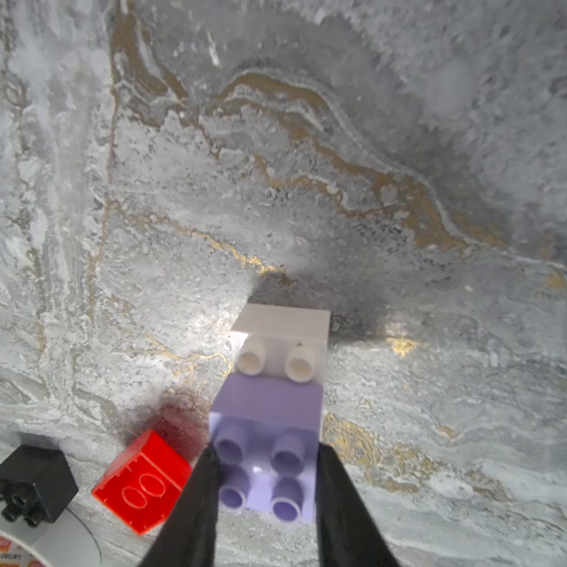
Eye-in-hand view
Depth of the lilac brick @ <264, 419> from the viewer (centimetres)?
roughly 8.7 centimetres
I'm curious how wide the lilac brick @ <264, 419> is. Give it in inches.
roughly 1.1 inches
